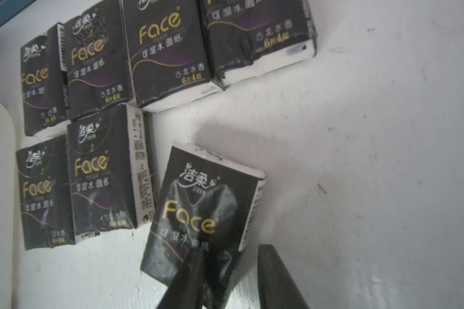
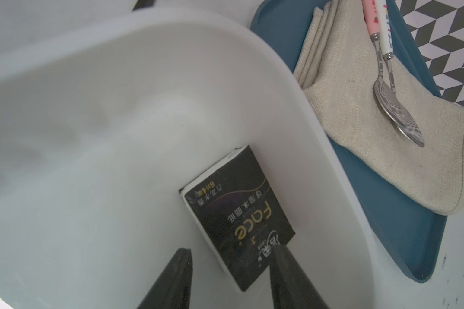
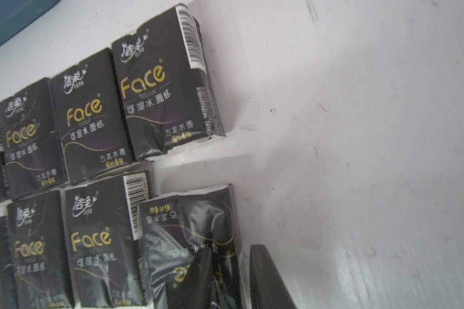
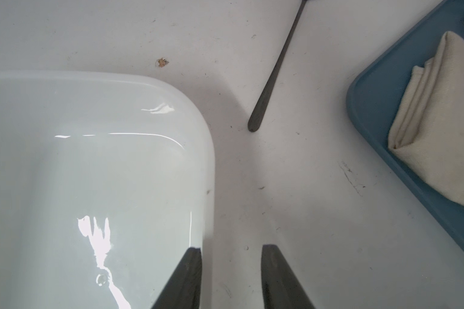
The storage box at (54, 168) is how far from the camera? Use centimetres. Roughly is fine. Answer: around 15 cm
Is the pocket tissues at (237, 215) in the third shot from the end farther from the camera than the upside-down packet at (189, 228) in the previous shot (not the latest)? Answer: yes
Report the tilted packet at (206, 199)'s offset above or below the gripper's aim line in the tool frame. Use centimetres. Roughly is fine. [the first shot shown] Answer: 3 cm up
